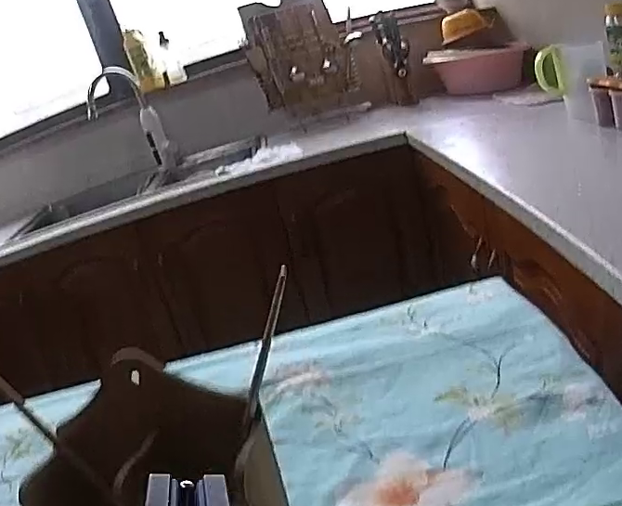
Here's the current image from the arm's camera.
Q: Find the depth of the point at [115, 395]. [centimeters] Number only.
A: 32.9
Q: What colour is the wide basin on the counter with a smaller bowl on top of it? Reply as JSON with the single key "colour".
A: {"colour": "pink"}
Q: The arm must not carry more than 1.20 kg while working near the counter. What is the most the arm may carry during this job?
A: The arm may carry at most 1.20 kg.
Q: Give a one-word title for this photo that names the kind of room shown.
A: Kitchen
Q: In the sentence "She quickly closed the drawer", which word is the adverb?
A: Quickly
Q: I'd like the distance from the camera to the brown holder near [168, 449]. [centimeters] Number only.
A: 33.2
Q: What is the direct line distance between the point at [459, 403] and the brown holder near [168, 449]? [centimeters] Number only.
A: 27.2
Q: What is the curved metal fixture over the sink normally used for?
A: Supplying running water
